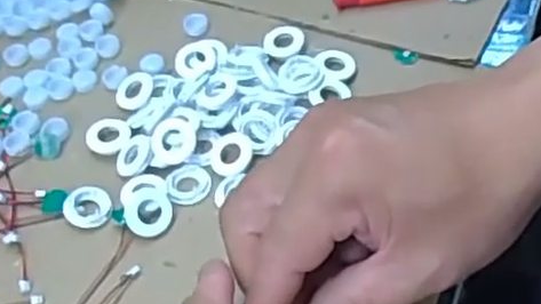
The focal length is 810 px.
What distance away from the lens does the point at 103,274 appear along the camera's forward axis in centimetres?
37.2

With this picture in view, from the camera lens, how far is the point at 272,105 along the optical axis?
40.6 centimetres

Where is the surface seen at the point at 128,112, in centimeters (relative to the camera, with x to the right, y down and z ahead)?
(-7.6, -2.1, 43.0)

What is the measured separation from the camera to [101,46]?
0.469 m

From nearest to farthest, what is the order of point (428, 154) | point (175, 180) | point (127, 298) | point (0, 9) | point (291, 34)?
point (428, 154) < point (127, 298) < point (175, 180) < point (291, 34) < point (0, 9)

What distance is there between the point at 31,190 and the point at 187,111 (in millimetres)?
88

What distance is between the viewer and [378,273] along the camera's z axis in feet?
1.001

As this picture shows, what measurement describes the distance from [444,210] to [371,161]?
0.033m

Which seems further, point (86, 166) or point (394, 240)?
point (86, 166)

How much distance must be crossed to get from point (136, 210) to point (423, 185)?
0.505 feet

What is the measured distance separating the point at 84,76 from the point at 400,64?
17.8 centimetres

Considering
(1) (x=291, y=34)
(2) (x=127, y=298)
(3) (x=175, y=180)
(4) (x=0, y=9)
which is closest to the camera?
(2) (x=127, y=298)

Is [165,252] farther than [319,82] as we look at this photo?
No

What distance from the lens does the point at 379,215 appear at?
29.0cm

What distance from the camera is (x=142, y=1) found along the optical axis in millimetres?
505

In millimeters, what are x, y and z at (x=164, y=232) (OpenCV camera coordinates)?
(-50, 38, 383)

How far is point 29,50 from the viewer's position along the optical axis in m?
0.474

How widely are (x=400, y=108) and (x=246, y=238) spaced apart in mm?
79

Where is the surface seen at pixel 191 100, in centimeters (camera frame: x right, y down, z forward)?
(-4.1, -2.7, 41.6)

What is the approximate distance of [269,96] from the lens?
411 millimetres

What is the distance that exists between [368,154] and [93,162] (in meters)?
0.182

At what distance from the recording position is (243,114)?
0.408 metres

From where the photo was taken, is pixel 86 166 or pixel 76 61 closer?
pixel 86 166
